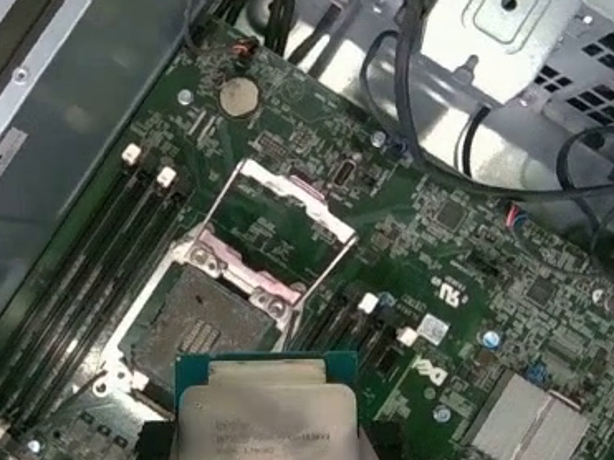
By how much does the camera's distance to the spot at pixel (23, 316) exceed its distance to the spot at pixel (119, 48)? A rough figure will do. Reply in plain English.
Around 6 centimetres deeper.

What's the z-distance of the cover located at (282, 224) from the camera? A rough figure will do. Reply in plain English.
33 centimetres.

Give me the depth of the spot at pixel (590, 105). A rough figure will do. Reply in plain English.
It's about 34 centimetres away.

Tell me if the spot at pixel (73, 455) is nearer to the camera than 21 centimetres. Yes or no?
No

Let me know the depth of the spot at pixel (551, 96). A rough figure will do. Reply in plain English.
It's 36 centimetres away.

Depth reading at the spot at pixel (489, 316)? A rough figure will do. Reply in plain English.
Approximately 34 centimetres.

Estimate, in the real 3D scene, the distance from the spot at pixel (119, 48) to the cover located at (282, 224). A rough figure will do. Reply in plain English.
Best guess: 12 centimetres.

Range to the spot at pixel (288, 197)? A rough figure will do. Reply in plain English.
Somewhere near 33 centimetres.

